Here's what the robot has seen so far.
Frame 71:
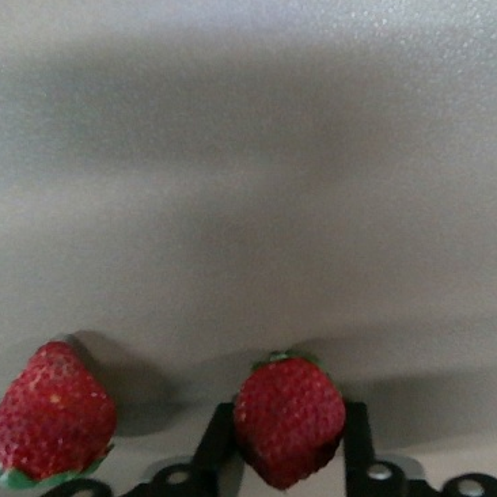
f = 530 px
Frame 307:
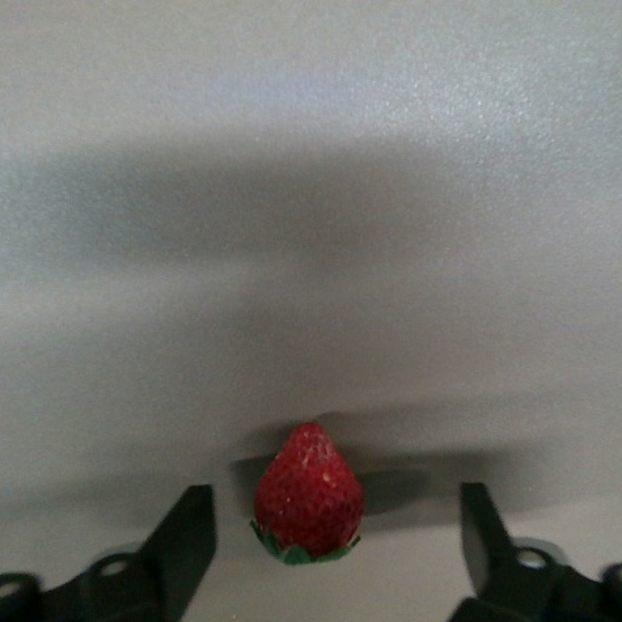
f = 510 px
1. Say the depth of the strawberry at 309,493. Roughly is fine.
0.14 meters
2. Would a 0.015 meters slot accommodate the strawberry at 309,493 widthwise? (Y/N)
N
